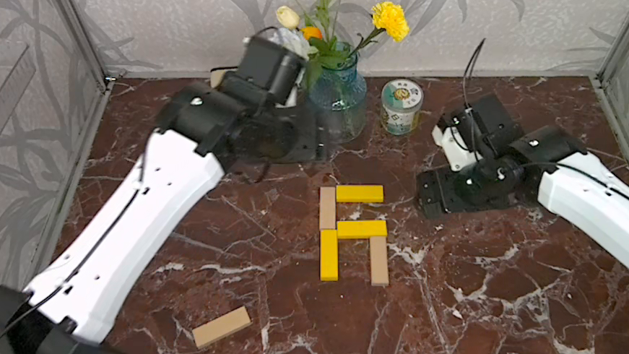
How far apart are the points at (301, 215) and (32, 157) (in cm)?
52.6
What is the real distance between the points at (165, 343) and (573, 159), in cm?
67.5
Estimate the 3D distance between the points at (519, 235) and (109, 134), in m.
0.86
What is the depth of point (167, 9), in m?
1.14
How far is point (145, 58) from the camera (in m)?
1.24
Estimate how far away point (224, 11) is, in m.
1.14
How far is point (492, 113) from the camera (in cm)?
66.1
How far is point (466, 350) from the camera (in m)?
0.85
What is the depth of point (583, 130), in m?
1.14
